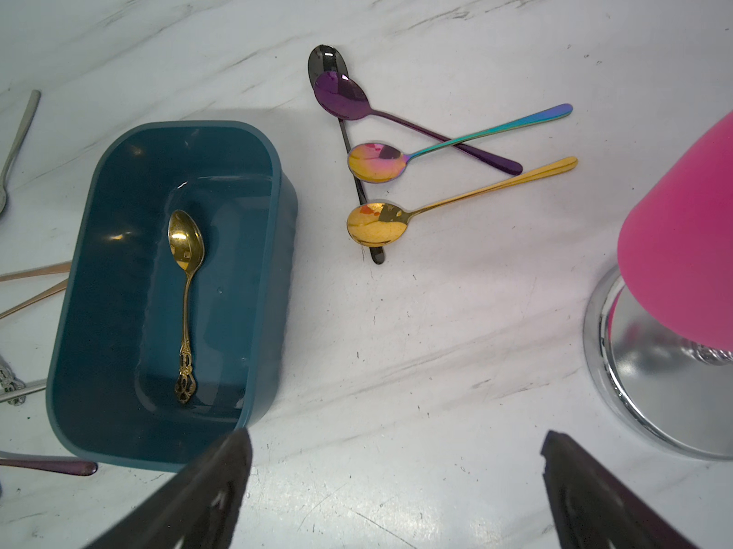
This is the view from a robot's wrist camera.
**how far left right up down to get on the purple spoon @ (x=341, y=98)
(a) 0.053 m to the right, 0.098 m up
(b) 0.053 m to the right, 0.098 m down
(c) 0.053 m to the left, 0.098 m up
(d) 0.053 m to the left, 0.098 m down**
(c) 0.053 m to the left, 0.098 m up

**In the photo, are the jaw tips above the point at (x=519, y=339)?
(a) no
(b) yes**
(a) no

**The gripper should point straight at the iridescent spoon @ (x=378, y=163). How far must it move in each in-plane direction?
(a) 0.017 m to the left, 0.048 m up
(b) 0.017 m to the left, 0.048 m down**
(a) 0.017 m to the left, 0.048 m up

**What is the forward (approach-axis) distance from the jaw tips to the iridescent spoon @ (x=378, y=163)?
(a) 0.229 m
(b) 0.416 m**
(a) 0.229 m

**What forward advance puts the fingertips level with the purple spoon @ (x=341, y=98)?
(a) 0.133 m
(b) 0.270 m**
(b) 0.270 m

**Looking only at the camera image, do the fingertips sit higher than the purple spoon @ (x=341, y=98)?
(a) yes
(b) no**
(b) no

